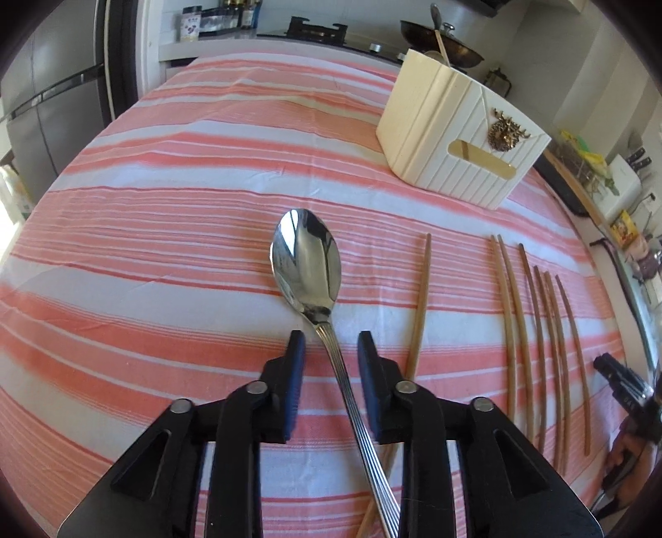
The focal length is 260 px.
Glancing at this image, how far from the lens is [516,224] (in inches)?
10.27

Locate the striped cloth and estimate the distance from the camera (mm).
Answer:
(166, 231), 141 mm

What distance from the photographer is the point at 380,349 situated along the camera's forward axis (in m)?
0.14

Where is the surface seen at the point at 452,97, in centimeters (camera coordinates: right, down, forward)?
(10.1, -14.2, 15.3)

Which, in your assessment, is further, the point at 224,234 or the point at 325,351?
the point at 224,234

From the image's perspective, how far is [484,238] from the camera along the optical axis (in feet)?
0.72

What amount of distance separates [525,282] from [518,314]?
0.06 m

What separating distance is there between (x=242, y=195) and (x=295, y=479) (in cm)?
17.9

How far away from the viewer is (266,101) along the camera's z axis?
271mm

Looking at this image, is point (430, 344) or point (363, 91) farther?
point (363, 91)

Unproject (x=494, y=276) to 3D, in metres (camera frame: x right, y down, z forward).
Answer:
(0.147, 0.003, 0.193)

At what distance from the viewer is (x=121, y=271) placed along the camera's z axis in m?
0.12

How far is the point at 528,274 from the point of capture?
20.7 centimetres

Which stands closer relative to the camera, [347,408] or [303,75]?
[347,408]

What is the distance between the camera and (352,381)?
0.401ft

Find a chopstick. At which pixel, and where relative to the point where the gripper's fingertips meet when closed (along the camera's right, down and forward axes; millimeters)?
(419, 314), offset (58, -9, 23)

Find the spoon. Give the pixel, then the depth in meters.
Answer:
(308, 264), 0.135 meters

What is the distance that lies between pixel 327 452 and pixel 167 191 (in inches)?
7.84

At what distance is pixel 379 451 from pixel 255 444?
7.9cm

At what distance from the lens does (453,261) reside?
189 millimetres
